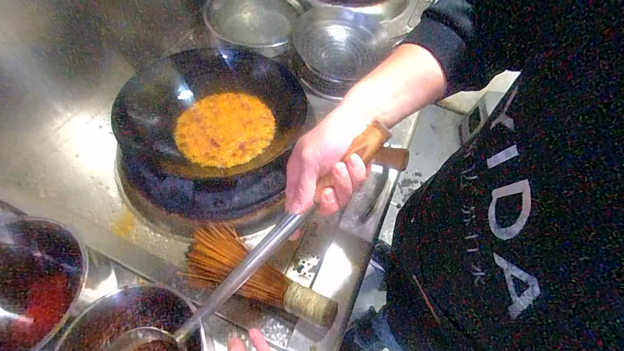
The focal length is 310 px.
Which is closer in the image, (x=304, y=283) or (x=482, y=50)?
(x=482, y=50)

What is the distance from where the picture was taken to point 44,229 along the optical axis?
1.740ft

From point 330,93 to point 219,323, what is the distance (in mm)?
604

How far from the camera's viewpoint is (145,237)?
24.90 inches

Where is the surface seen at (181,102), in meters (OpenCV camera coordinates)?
(-0.286, -0.160, 0.690)

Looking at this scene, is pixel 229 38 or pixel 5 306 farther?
pixel 229 38

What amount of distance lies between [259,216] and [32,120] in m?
0.54

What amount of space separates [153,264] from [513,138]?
605 mm

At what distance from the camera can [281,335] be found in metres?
0.51

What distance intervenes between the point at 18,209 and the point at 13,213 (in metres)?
0.01

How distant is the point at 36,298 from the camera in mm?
526

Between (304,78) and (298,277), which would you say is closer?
(298,277)

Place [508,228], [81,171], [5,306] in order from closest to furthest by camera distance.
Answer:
[508,228]
[5,306]
[81,171]

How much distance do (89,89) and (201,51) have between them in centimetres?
30.6

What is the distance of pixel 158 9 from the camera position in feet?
2.65

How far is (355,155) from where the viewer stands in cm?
32.2

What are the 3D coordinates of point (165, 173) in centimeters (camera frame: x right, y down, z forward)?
(-27.3, -0.4, 58.7)

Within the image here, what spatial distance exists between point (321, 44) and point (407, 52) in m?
0.55

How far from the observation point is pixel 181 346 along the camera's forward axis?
0.46m

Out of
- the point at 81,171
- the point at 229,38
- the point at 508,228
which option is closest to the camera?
the point at 508,228

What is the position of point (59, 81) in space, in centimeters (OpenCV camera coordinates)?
(-56.8, -21.2, 70.7)

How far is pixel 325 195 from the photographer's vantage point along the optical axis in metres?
0.34

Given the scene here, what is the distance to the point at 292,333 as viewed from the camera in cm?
50.9
